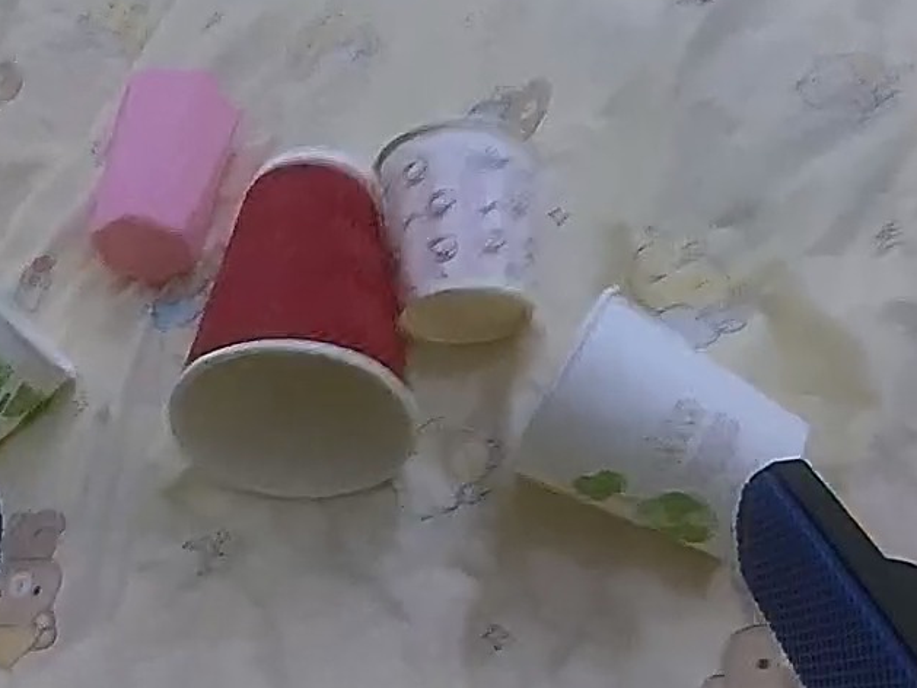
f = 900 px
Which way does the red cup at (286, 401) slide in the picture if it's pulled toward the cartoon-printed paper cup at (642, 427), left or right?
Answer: Right.
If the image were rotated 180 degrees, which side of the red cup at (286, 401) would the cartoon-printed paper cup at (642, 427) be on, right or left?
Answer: Left.
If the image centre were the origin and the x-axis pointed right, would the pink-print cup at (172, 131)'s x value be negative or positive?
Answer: Negative.
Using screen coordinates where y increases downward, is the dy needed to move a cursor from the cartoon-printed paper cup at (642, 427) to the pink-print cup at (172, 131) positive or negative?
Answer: Negative.
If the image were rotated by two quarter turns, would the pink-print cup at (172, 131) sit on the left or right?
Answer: Right.
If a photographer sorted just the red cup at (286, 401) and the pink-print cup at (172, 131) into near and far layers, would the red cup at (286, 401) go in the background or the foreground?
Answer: The foreground.
